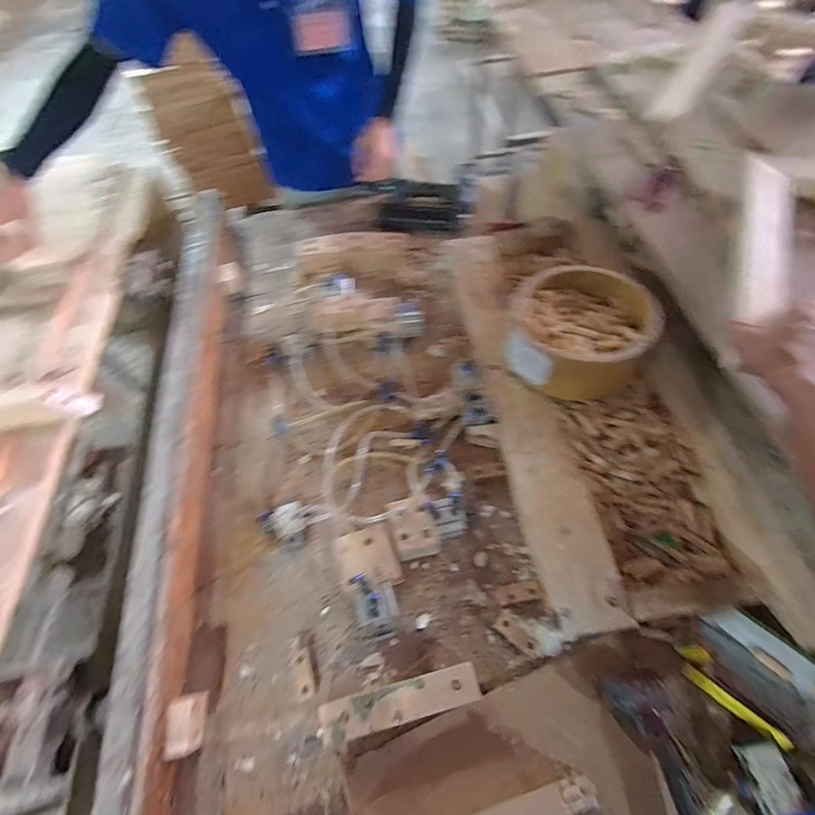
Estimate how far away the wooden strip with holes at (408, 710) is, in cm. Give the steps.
Edges: (320, 730), (476, 677)
Real span ~ 21.7 cm
Span in pixels = sqrt((476 - 320)**2 + (730 - 677)**2) = 165 px
Focal length ~ 430 px
Distance from the camera = focal length * real span / span in pixels = 430 * 21.7 / 165 = 56.6 cm
